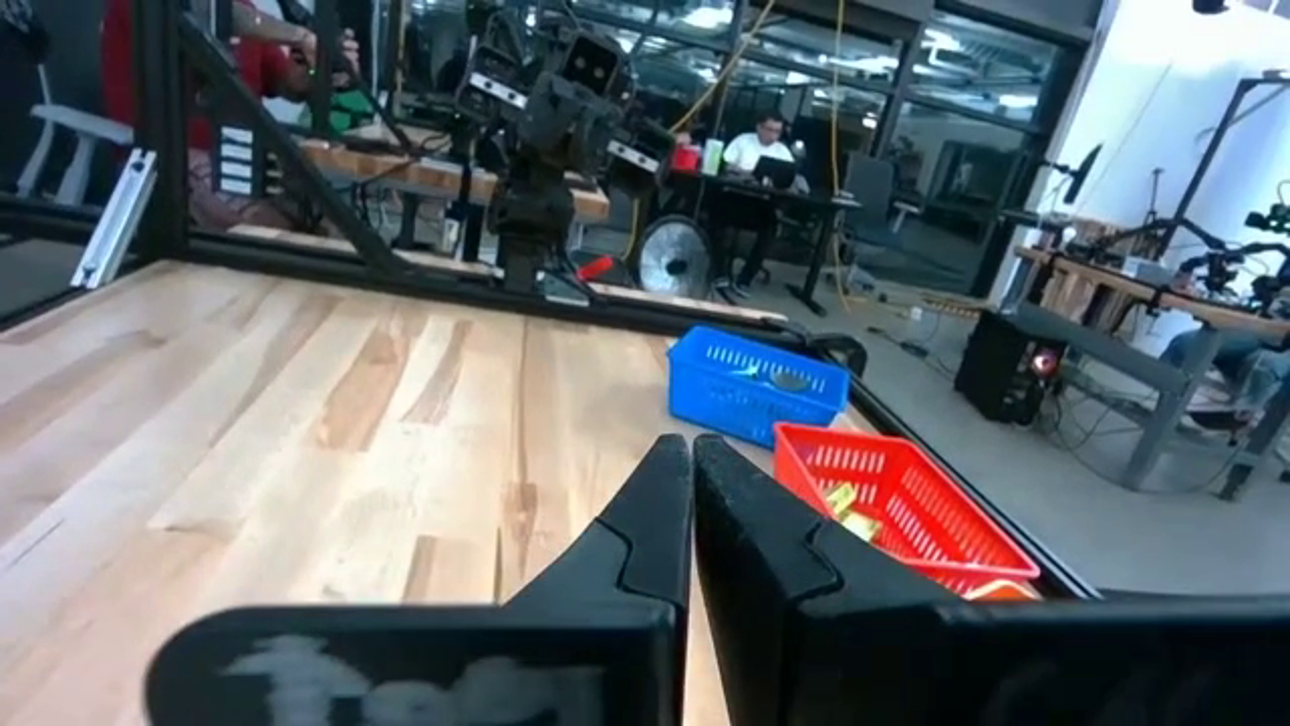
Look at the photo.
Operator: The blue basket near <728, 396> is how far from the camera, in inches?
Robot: Around 22 inches.
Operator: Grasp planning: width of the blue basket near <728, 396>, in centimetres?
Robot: 14 centimetres, roughly.
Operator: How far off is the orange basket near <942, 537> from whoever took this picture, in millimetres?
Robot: 431 millimetres, roughly.
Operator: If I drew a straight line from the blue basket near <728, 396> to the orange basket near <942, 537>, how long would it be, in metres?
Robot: approx 0.19 metres
